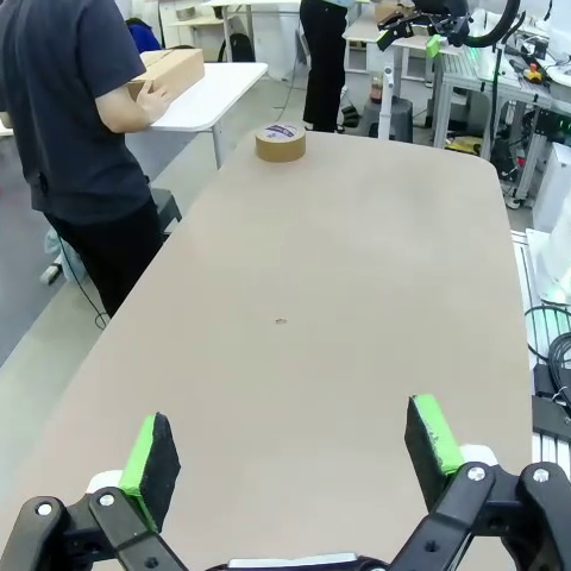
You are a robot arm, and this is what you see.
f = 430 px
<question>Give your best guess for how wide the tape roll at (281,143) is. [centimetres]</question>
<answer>Probably around 10.7 cm.</answer>
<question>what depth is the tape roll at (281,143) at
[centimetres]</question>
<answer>About 86.2 cm from the camera.</answer>
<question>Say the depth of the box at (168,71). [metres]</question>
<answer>Depth: 1.198 m.</answer>
